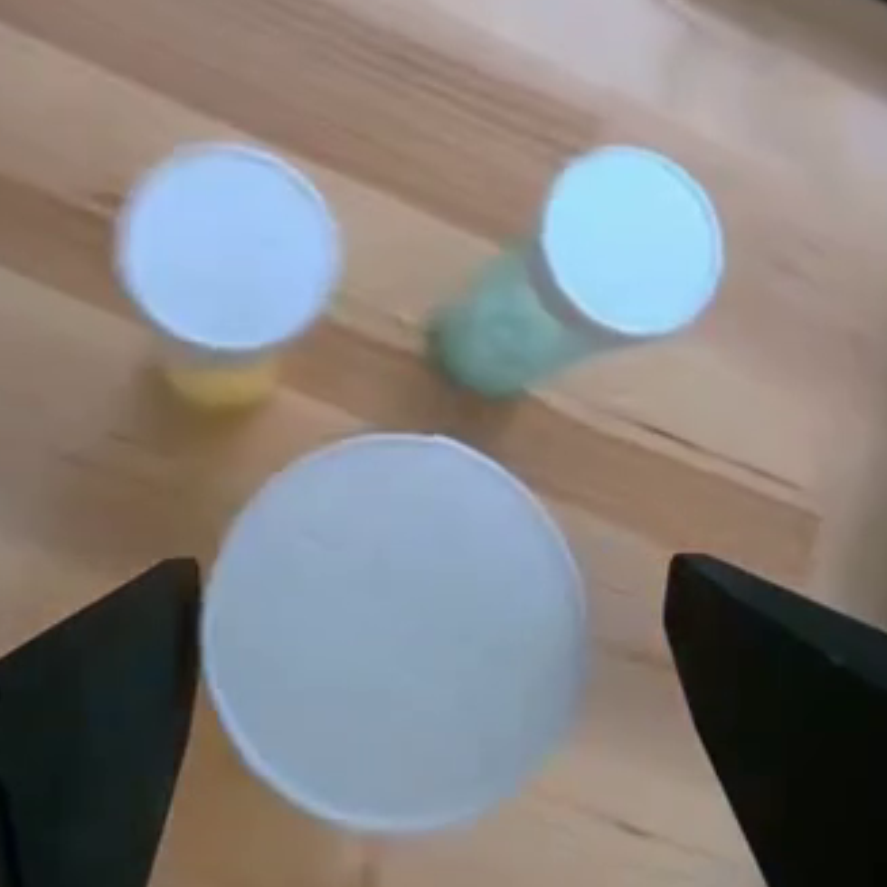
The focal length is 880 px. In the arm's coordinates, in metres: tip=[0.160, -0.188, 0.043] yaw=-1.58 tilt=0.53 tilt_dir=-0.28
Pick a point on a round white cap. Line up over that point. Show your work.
Round white cap: pixel (229, 248)
Going straight down, the gripper lands at: (380, 586)
Offset right in the picture ≈ -0.028 m
Offset up in the picture ≈ 0.041 m
Picture right, in the arm's axes = (cos(yaw), sin(yaw)) = (cos(-1.58), sin(-1.58)) = (-0.009, -1.000)
Picture up, in the arm's axes = (-sin(yaw), cos(yaw)) = (1.000, -0.009)
Move = offset right × picture right + offset up × picture up = -0.028 × (-0.009, -1.000) + 0.041 × (1.000, -0.009) = (0.041, 0.028) m
New position = tip + move = (0.160, -0.188) + (0.041, 0.028) = (0.201, -0.160) m
Distance to move = √(0.041² + 0.028²) = 0.050 m
Lined up to begin with (within 0.02 m)? 0.050 ≥ 0.02, so no
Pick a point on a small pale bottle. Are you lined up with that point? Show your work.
Small pale bottle: pixel (608, 280)
Going straight down, the gripper lands at: (380, 586)
Offset right in the picture ≈ 0.020 m
Offset up in the picture ≈ 0.039 m
Picture right, in the arm's axes = (cos(yaw), sin(yaw)) = (cos(-1.58), sin(-1.58)) = (-0.009, -1.000)
Picture up, in the arm's axes = (-sin(yaw), cos(yaw)) = (1.000, -0.009)
Move = offset right × picture right + offset up × picture up = 0.020 × (-0.009, -1.000) + 0.039 × (1.000, -0.009) = (0.039, -0.020) m
New position = tip + move = (0.160, -0.188) + (0.039, -0.020) = (0.199, -0.208) m
Distance to move = √(0.039² + (-0.020)²) = 0.044 m
Lined up (within 0.02 m)? 0.044 ≥ 0.02, so no
